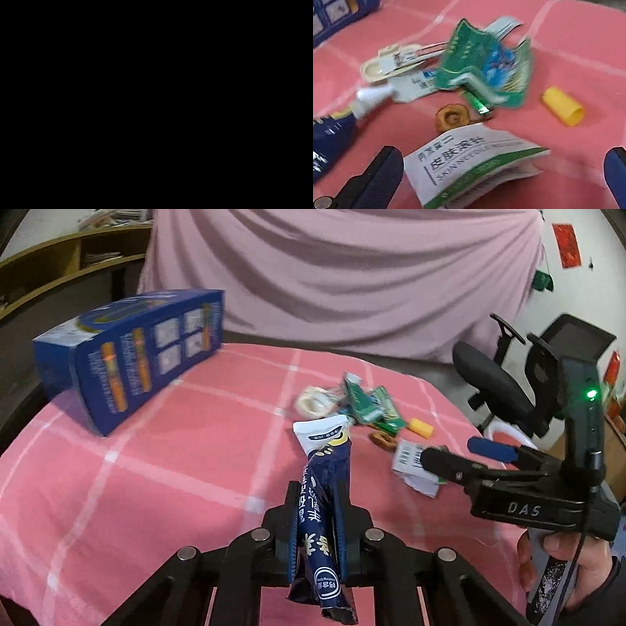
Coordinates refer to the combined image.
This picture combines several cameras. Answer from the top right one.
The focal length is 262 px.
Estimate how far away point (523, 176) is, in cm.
12.6
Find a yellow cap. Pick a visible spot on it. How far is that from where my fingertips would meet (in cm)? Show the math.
Where the fingertips would meet: at (503, 147), depth ≈ 12.9 cm
Yellow cap: at (563, 106), depth ≈ 16.2 cm
Forward = object depth − fingertip depth = 16.2 − 12.9 = 3.3 cm
Right of the fingertips ≈ 3.8 cm
Down from the fingertips ≈ -1.7 cm
Straight-line distance = √(forward² + right² + down²) = √(3.3² + 3.8² + (-1.7)²) = 5.3 cm
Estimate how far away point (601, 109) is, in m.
0.166
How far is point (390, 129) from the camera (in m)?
0.163
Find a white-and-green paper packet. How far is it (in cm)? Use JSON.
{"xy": [470, 170], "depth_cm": 11.8}
